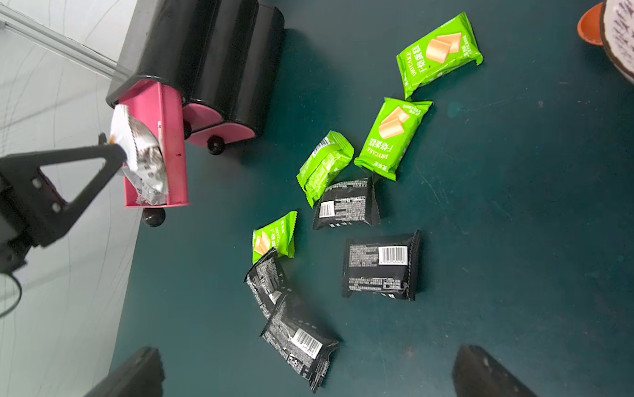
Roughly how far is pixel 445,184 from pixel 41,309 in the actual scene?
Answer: 0.844 m.
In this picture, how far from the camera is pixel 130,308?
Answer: 0.656 m.
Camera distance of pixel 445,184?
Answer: 0.283 m.
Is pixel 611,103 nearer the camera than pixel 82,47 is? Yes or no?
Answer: Yes.
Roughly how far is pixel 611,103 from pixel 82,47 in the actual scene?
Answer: 1.016 m.
